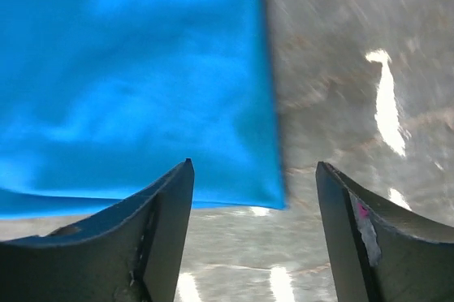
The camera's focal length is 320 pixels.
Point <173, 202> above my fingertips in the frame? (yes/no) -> No
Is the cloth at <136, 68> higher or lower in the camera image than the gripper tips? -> Higher
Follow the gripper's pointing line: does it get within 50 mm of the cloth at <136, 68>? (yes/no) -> No
